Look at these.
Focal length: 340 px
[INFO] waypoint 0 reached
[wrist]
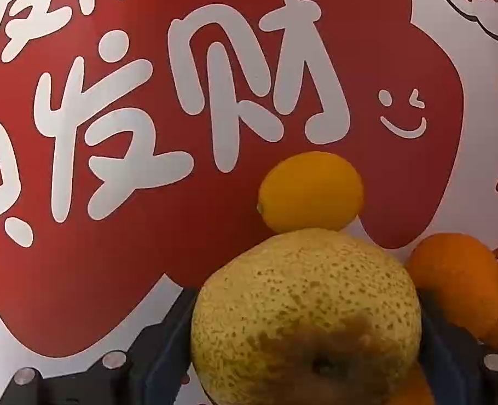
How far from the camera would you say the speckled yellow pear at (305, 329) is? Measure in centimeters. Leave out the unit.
7
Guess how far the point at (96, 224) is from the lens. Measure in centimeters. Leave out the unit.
13
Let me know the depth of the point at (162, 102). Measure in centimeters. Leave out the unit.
13
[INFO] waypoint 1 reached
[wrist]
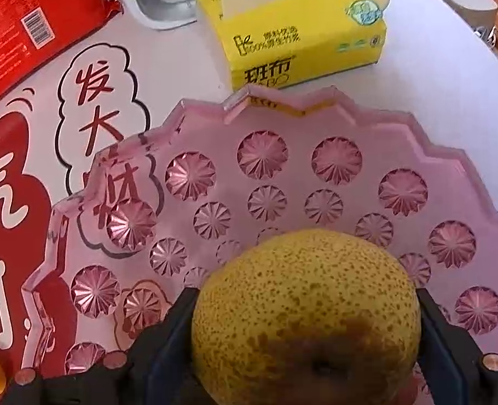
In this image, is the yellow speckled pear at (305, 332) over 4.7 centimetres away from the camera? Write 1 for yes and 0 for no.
1
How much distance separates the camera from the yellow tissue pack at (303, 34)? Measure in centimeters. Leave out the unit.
22
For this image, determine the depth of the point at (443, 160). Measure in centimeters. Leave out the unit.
16
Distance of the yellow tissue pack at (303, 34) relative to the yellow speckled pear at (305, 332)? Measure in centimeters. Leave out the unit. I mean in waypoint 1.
21
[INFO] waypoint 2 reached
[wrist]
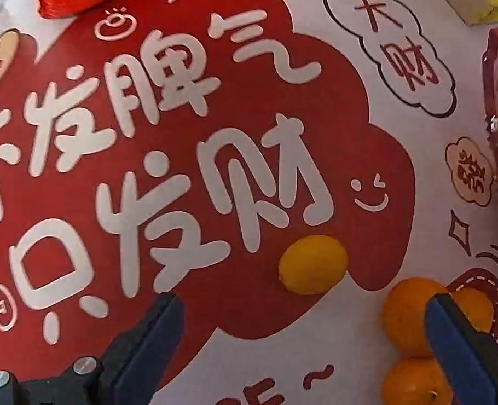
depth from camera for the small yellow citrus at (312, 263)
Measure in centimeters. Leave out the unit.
16
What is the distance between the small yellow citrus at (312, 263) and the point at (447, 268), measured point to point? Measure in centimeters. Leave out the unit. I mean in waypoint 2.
11
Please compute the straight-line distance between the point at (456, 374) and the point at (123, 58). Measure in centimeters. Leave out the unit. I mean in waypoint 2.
26
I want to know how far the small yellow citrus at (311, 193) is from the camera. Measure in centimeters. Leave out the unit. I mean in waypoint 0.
11
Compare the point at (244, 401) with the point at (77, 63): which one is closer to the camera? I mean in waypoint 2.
point at (244, 401)
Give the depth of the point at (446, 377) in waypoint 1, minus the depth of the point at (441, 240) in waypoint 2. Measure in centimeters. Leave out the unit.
-13
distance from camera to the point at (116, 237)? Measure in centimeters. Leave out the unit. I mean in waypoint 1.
17
